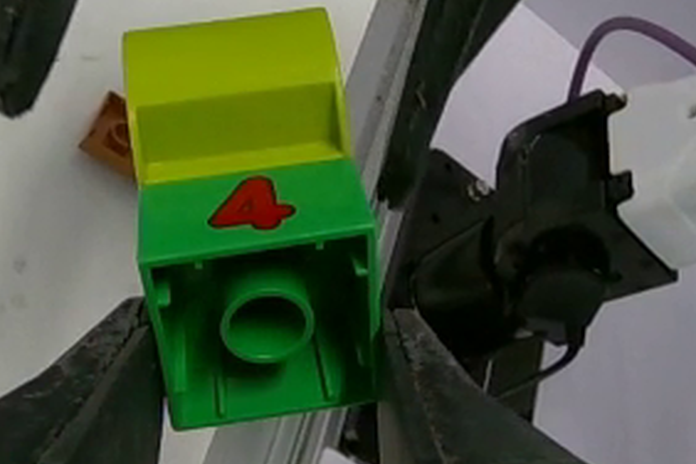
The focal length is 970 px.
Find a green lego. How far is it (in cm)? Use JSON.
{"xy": [257, 260], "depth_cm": 14.0}
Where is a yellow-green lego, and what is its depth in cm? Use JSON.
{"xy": [230, 97], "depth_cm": 14.2}
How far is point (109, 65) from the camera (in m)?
0.465
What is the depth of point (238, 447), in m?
0.422
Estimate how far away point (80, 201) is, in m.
0.425
